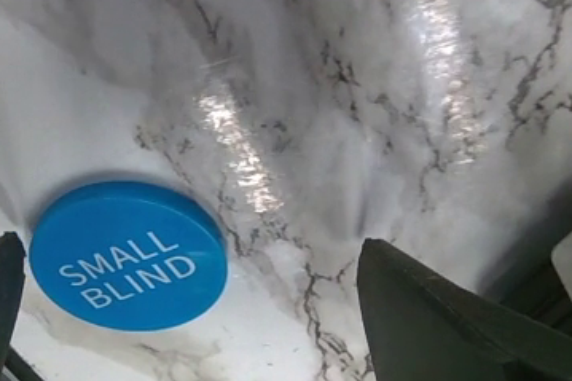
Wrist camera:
What lateral offset do the fingertips have to make up to be aligned with the blue SMALL BLIND disc in cm? Digits only. Use signs: + is right. Answer: -1.5
